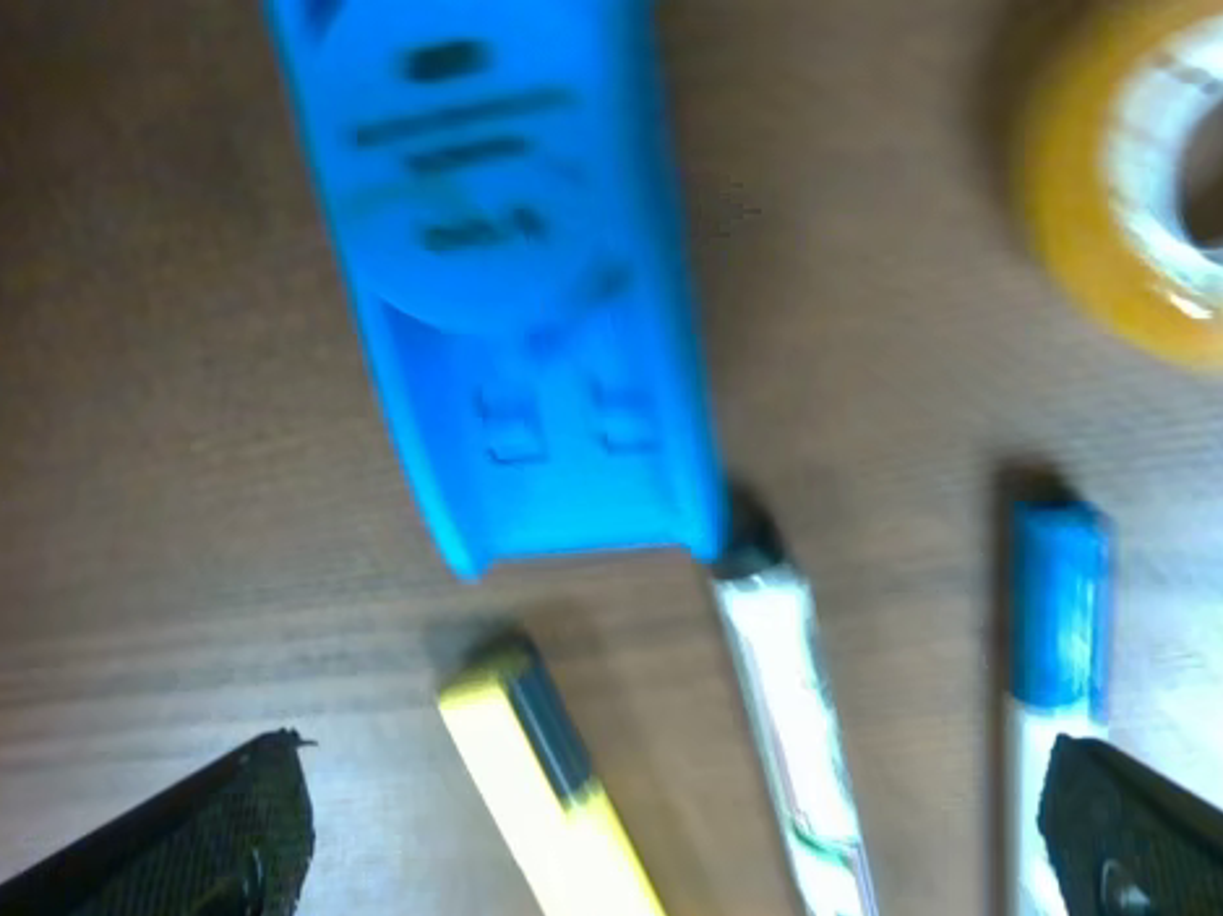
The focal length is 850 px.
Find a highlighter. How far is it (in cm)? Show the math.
Position in the image: (551, 799)
Edge pixels: (502, 828), (598, 781)
Size in the image = √((598 - 502)² + (828 - 781)²) = 107 px
Real size ≈ 2.2 cm
Distance = focal length × real size / size in the image = 850 × 2.2 / 107 = 17.5 cm
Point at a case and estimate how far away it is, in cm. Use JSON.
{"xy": [509, 288], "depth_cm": 13.1}
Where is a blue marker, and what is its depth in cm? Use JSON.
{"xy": [1054, 682], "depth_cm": 15.1}
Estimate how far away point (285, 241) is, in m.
0.17
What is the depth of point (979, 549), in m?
0.16
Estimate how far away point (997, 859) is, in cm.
17.9
